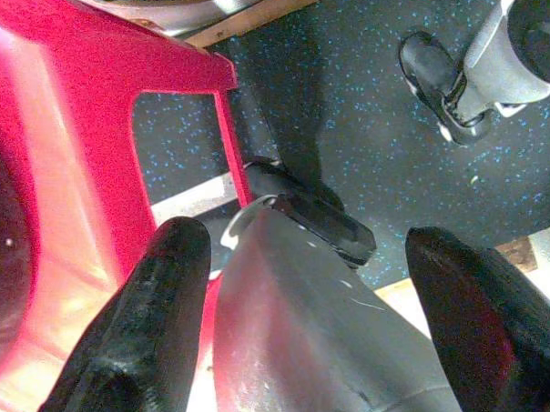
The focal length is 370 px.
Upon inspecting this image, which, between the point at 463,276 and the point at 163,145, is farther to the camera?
the point at 163,145

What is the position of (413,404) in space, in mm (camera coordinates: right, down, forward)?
(36, 51, 96)

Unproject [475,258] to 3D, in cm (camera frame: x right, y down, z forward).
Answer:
(4.1, 1.1, 7.6)

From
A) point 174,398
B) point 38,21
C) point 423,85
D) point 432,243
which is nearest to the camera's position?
point 174,398

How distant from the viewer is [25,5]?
0.18m

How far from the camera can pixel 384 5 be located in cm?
56.4

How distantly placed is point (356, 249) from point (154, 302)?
0.21 meters

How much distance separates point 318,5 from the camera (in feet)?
1.86

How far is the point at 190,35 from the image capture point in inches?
23.34

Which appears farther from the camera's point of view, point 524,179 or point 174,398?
point 524,179

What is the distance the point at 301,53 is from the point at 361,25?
0.10m

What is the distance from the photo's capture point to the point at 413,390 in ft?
0.32

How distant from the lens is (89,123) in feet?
0.65

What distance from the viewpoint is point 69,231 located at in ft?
0.64

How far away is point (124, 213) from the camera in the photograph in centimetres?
21.3

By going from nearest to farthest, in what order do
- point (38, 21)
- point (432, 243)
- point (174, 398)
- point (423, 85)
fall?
point (174, 398)
point (432, 243)
point (38, 21)
point (423, 85)

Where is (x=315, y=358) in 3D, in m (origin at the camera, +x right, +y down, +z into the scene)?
(0.012, 0.047, 0.114)

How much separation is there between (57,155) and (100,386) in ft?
0.54

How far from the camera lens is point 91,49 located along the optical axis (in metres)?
0.21

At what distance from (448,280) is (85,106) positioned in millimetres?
195

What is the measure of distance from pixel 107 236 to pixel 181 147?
426 millimetres

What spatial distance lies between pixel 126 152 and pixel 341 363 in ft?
0.59

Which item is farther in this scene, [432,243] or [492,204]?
[492,204]
